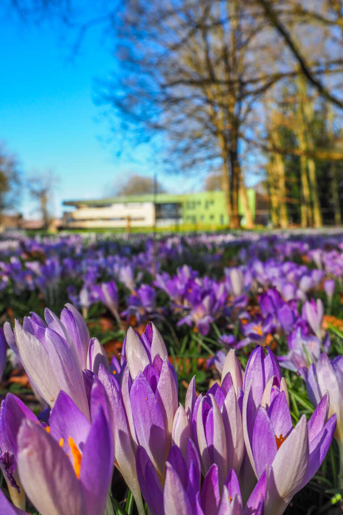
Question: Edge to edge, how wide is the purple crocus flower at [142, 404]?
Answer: Approx. 1.1 in.

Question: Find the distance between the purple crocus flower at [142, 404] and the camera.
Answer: Approx. 8.3 in.

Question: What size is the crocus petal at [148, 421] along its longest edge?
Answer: Approx. 1.7 in.

